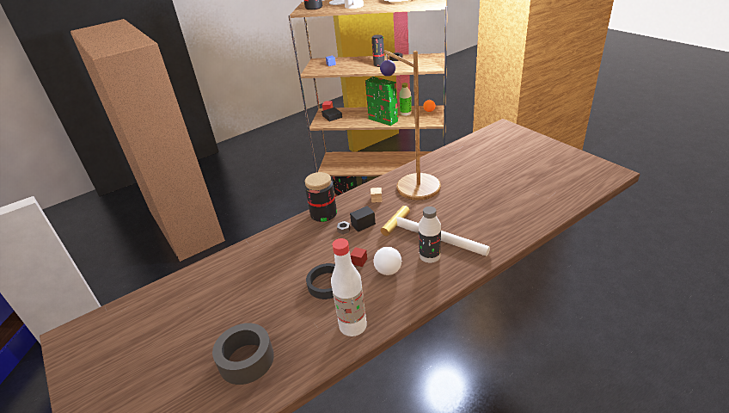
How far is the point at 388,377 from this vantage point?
1.81m

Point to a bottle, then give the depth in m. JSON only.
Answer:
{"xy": [347, 292], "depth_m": 0.914}

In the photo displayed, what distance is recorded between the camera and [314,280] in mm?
1134

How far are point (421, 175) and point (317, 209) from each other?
1.167 ft

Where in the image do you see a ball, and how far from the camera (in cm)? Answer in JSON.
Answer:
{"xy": [387, 261], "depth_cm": 108.6}

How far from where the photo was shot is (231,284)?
1.15 metres

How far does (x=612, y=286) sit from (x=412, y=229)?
1.31m

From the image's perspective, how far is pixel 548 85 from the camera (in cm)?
240.2

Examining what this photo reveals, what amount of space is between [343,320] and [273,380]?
0.18m

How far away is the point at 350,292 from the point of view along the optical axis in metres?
0.92

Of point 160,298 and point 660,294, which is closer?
point 160,298

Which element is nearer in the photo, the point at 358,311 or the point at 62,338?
the point at 358,311

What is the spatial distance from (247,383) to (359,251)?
398mm

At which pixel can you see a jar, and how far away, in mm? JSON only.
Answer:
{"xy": [321, 196], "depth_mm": 1261}

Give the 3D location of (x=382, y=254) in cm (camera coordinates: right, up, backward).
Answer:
(4.1, -11.1, -109.5)

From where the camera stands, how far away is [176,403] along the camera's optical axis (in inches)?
35.41

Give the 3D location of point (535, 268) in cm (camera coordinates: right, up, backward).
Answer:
(80.0, -28.8, -221.0)

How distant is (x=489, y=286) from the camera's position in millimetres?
2144

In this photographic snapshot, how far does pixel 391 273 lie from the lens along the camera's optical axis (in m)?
1.10

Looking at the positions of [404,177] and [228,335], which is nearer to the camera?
[228,335]
